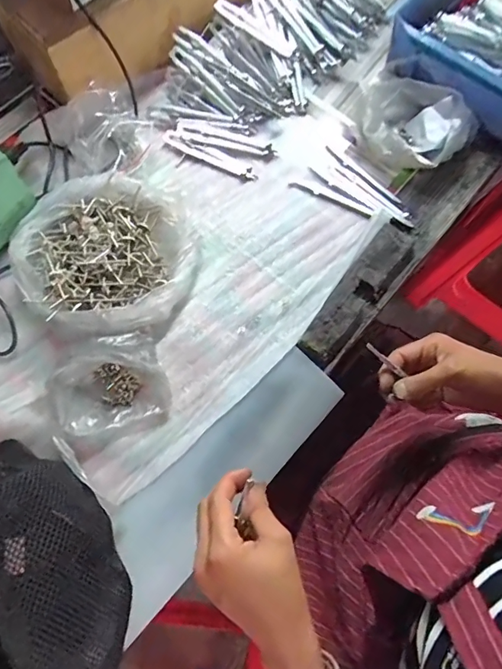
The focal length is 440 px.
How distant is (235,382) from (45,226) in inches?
10.71

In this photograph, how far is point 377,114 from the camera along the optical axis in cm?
53.2

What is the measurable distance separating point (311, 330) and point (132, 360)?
0.606ft

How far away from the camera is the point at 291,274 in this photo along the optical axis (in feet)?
1.66

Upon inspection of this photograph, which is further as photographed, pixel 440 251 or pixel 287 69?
pixel 440 251

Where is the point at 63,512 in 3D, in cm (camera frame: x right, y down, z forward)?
(-16.3, 15.4, 38.2)

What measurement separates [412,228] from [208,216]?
9.54 inches

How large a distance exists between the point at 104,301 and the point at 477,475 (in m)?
0.40

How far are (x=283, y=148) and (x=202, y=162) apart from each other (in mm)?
102

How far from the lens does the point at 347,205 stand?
527 mm

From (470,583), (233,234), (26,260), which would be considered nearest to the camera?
(470,583)

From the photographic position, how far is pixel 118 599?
37.8cm

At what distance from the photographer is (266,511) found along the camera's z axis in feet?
1.15

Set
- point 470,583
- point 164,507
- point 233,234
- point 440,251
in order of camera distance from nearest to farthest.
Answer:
1. point 470,583
2. point 164,507
3. point 233,234
4. point 440,251

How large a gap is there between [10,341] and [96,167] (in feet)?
0.73

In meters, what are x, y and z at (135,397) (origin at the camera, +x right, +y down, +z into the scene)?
(-0.119, 0.065, 0.455)

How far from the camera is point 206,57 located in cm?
54.1

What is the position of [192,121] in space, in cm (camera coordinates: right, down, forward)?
(-7.1, -26.1, 54.0)

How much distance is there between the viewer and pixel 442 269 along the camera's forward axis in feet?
3.81

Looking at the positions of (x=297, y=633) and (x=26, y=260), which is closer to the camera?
(x=297, y=633)

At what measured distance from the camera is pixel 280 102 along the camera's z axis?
21.67 inches

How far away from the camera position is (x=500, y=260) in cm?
113.3

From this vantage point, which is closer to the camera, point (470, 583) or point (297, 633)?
point (470, 583)
